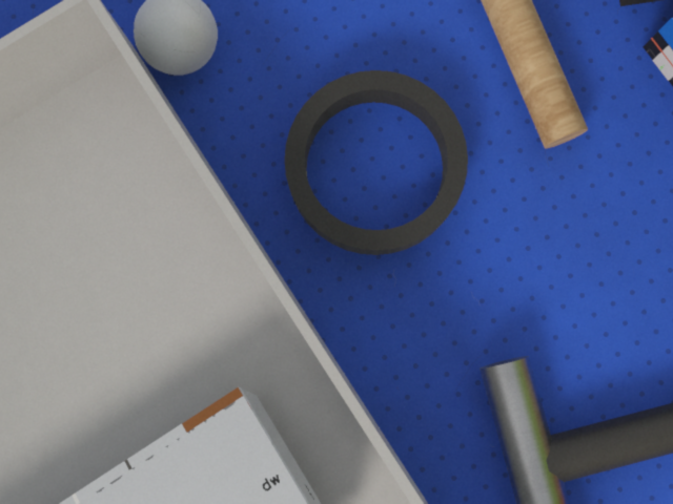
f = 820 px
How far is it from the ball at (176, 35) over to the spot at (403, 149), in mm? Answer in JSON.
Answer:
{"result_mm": 136}
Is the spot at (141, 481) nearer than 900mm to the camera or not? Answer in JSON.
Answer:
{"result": true}
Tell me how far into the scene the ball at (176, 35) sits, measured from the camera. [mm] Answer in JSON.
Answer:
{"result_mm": 426}
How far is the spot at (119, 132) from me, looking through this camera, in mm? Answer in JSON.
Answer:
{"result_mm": 461}
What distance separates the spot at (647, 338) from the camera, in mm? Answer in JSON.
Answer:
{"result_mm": 448}
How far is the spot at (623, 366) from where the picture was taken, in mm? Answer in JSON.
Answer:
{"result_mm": 446}
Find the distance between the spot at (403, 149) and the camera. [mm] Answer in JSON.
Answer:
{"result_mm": 461}
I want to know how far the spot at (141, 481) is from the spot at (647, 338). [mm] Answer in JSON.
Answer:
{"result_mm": 276}
